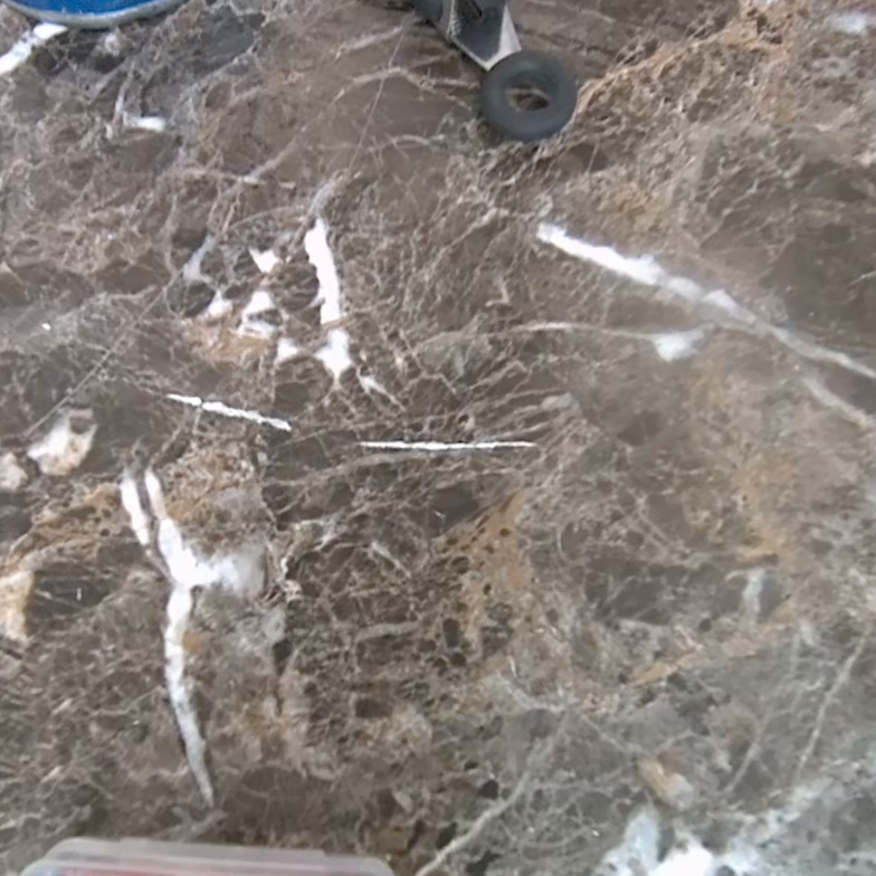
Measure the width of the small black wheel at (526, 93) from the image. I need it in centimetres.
2.4 centimetres.

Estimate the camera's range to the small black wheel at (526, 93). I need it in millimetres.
189 millimetres.

